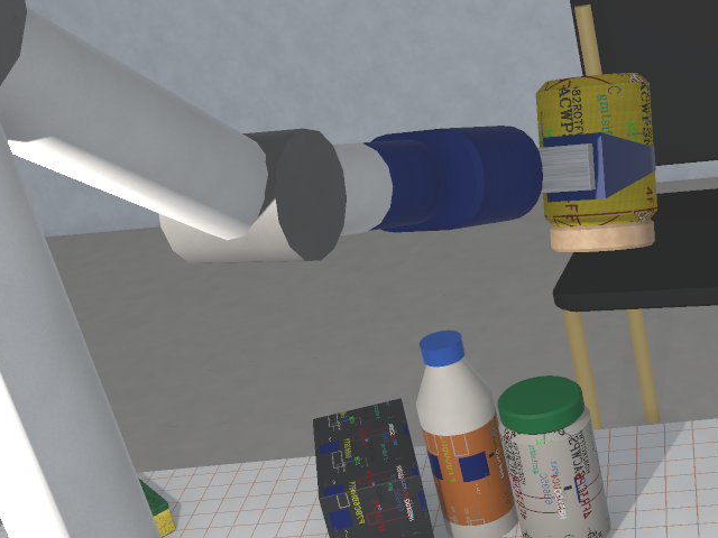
Prompt: distance camera the box seen at (369, 474)
Response: The box seen at (369, 474) sits about 909mm away.

Prompt: Give the depth of the bottle seen at (463, 442) relative to the camera.
Response: It's roughly 905mm from the lens.

Prompt: The box seen at (369, 474) is how far from the bottle seen at (463, 442)?
Response: It's about 70mm.

